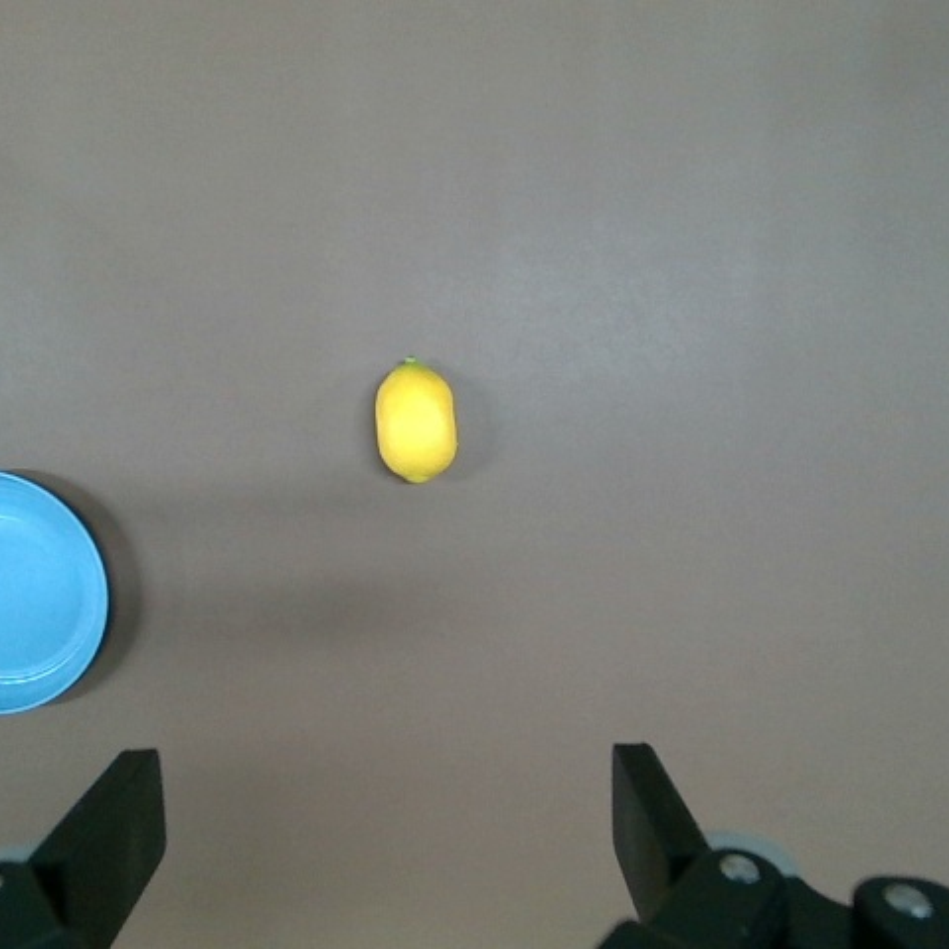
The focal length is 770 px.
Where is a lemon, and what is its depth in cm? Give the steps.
Location: (416, 416)
Endpoints: (416, 358), (416, 483)
Apparent size = 483 − 358 = 125 px
Real size ≈ 9.2 cm
Distance = focal length × real size / apparent size = 770 × 9.2 / 125 = 56.7 cm
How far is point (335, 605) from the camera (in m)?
0.624
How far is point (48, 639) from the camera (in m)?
0.621
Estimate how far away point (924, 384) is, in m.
0.590
